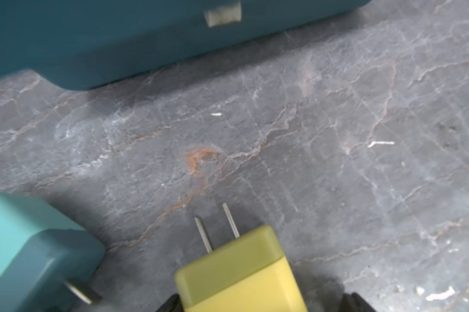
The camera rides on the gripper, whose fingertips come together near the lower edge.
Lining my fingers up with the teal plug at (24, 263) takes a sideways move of 89 millimetres to the left.
